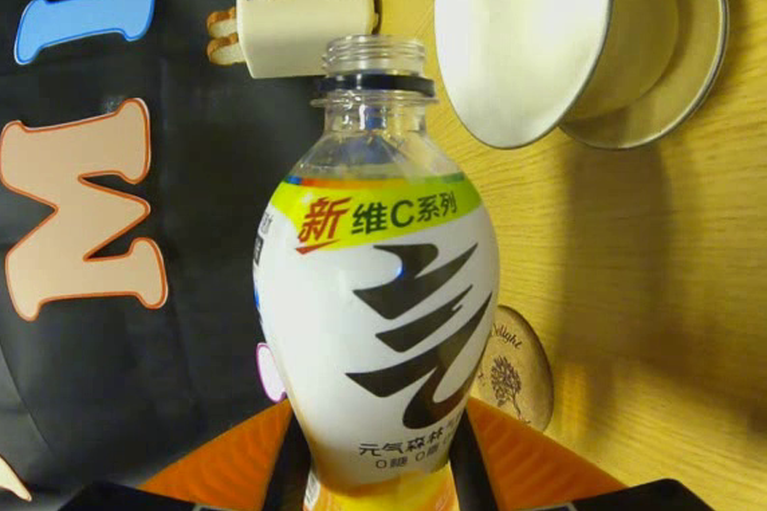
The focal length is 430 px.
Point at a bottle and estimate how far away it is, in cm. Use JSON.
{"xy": [373, 260], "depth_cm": 7.9}
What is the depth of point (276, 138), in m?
0.710
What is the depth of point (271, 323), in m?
0.090
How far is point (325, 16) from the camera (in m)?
0.423
